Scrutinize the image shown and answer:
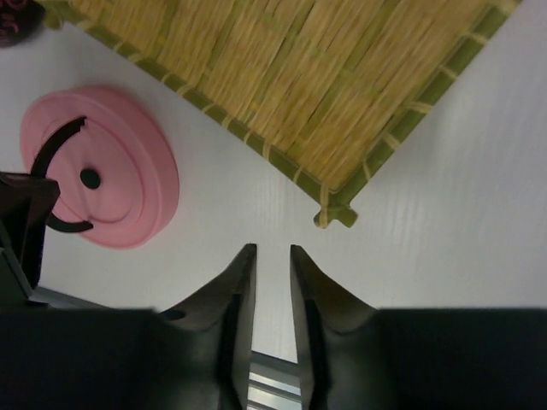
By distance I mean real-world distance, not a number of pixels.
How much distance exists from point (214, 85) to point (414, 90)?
11.1 centimetres

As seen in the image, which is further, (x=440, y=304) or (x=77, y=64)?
(x=77, y=64)

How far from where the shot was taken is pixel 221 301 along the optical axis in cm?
8.4

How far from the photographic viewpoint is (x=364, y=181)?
0.17m

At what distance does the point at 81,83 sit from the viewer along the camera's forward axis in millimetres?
237

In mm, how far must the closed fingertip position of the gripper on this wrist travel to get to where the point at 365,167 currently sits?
66

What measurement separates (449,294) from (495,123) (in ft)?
0.34

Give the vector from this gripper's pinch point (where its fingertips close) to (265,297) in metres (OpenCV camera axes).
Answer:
(-0.007, 0.049, 0.109)

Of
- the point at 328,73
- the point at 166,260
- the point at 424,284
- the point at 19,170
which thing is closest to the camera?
the point at 328,73

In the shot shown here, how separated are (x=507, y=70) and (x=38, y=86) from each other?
0.31m

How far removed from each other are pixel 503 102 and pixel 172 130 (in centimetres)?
19.2

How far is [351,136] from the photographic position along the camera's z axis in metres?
0.18

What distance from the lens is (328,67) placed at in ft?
0.56

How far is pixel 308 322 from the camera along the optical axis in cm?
7.0

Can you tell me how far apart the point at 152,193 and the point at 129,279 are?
0.12m

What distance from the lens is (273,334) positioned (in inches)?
10.67

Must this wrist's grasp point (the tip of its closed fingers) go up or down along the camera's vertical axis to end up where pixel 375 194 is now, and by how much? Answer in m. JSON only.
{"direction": "up", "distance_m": 0.028}

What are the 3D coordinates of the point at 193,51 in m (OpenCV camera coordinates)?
(-0.048, -0.091, 0.192)

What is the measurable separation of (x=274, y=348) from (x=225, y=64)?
219 mm

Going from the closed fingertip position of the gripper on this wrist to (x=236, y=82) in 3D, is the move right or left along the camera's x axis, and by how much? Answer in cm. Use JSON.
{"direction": "left", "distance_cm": 2.2}

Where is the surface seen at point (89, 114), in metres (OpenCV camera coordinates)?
(-0.125, -0.063, 0.221)

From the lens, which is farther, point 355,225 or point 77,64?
point 77,64

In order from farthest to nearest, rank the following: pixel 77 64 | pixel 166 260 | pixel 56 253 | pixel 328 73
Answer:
pixel 56 253, pixel 166 260, pixel 77 64, pixel 328 73

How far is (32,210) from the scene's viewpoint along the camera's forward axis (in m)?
0.19

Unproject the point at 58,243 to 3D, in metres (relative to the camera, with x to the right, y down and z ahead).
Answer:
(-0.213, 0.034, 0.324)

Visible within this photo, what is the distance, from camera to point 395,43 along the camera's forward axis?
15.7 cm
